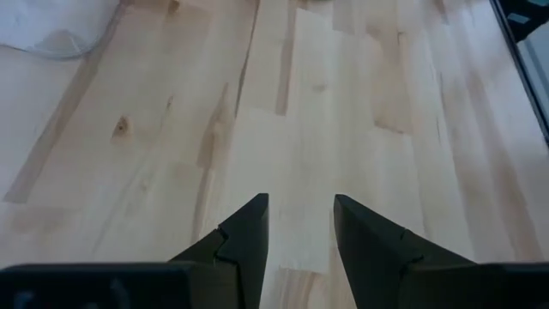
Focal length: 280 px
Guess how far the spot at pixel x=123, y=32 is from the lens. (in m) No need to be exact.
0.24
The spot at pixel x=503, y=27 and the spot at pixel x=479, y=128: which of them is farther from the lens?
spot at pixel x=503, y=27
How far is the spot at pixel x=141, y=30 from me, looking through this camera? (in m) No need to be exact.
0.25
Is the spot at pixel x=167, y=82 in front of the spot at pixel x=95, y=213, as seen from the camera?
No.
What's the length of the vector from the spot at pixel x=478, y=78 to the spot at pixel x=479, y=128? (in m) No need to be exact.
0.08
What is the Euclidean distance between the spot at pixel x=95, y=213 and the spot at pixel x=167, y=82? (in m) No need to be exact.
0.12
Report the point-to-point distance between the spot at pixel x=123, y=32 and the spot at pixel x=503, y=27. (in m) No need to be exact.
0.52
